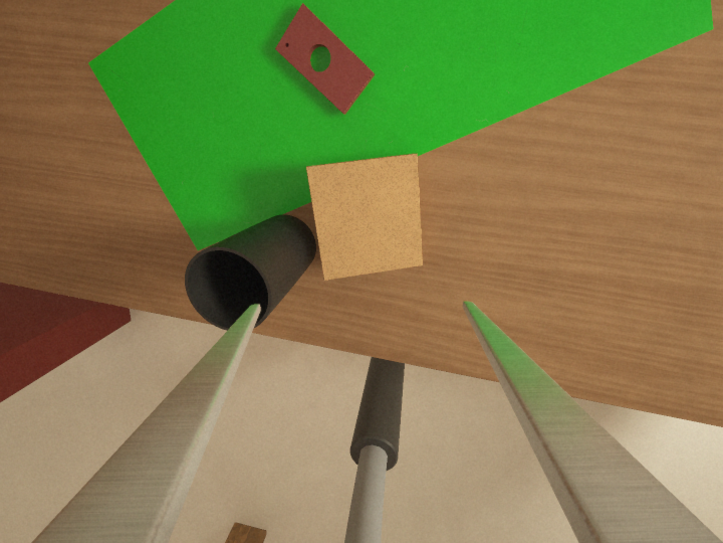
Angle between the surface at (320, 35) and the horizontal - 0 deg
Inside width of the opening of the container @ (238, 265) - 92 mm
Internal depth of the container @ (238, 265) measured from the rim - 166 mm
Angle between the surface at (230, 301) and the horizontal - 90 deg
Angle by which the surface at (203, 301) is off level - 90 deg
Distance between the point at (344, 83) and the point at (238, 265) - 272 mm
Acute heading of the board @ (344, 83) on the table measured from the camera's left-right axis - 41 deg
